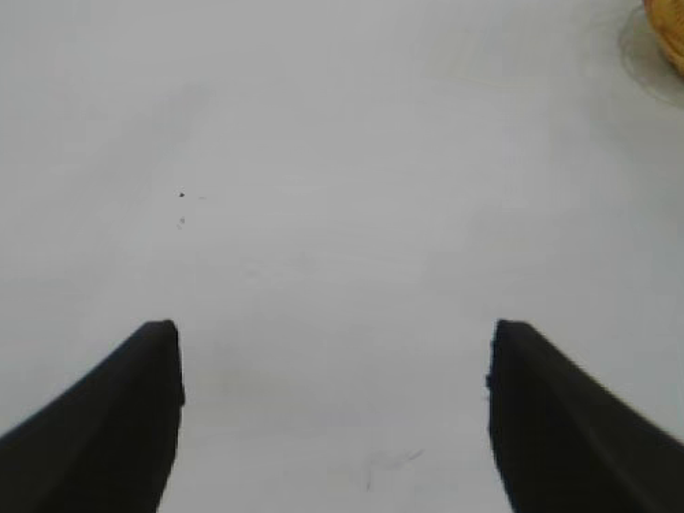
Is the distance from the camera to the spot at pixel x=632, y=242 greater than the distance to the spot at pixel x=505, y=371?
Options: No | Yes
Yes
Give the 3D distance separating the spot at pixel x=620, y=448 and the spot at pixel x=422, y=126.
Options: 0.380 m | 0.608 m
0.380 m
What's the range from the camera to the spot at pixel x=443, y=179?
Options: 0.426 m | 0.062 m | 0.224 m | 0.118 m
0.426 m
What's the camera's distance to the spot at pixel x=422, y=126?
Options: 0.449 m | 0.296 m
0.449 m
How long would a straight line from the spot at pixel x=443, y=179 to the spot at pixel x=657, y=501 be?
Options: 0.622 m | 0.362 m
0.362 m
